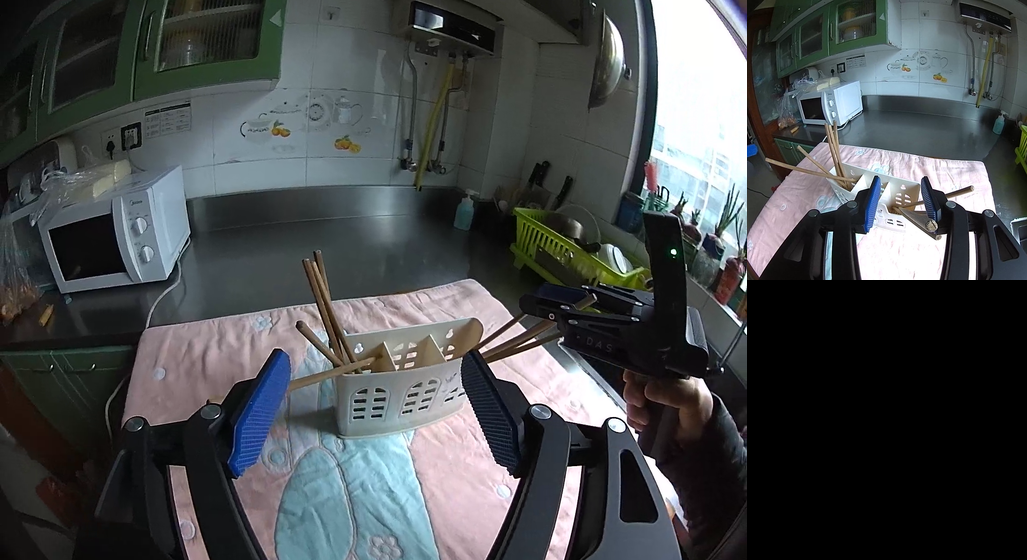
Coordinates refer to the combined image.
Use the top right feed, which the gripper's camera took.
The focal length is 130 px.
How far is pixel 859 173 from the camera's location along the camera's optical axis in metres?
0.286

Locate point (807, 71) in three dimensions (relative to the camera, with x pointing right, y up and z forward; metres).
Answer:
(-0.686, 0.586, 0.869)

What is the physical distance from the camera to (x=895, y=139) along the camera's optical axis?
2.150ft

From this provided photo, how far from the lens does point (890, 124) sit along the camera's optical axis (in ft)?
2.634

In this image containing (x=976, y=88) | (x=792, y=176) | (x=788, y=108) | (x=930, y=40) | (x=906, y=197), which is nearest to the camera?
(x=906, y=197)

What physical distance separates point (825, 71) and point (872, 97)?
556 millimetres

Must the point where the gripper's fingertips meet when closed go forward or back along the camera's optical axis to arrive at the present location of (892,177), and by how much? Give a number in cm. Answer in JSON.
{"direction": "forward", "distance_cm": 12.3}

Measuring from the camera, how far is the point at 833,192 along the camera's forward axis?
1.270 ft

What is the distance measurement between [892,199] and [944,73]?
859 millimetres

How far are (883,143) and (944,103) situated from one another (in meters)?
0.557

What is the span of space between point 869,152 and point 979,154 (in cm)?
50.7

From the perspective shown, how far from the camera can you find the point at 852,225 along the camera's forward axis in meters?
0.063

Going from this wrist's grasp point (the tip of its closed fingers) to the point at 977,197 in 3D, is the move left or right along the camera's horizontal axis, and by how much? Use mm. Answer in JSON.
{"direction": "right", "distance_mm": 264}

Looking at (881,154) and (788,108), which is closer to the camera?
(881,154)

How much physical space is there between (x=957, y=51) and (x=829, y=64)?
3.359 feet

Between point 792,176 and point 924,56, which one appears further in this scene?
point 924,56

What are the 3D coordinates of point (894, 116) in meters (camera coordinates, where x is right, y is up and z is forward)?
(0.051, 0.159, 0.905)

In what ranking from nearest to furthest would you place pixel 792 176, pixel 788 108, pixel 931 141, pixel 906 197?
pixel 906 197 → pixel 792 176 → pixel 931 141 → pixel 788 108

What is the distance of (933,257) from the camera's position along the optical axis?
0.197 meters

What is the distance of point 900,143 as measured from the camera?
0.623 metres

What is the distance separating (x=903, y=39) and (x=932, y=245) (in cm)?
106.9

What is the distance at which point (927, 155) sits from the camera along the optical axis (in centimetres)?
53.1

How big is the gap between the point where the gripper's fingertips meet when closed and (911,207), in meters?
0.136

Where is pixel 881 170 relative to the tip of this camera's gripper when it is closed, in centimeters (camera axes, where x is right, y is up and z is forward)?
(-3.2, -6.4, 33.8)

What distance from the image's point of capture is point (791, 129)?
0.858 meters

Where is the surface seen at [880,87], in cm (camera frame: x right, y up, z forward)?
(-6.0, 41.0, 97.0)

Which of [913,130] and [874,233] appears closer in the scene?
[874,233]
